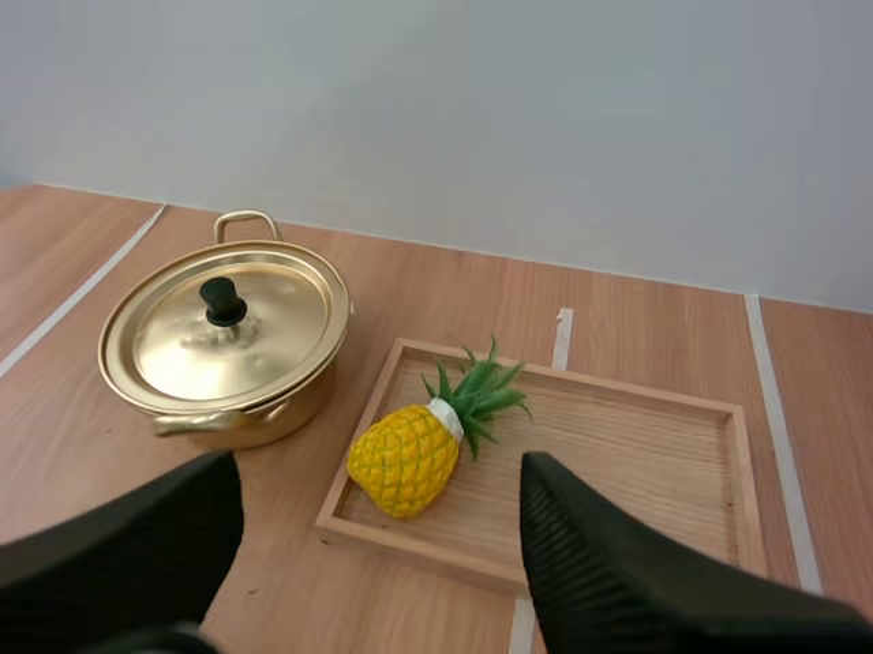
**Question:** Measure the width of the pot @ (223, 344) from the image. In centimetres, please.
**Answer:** roughly 16.7 centimetres

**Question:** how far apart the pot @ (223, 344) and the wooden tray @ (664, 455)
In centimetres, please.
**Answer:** roughly 31.3 centimetres

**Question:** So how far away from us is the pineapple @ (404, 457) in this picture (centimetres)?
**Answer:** roughly 30.9 centimetres

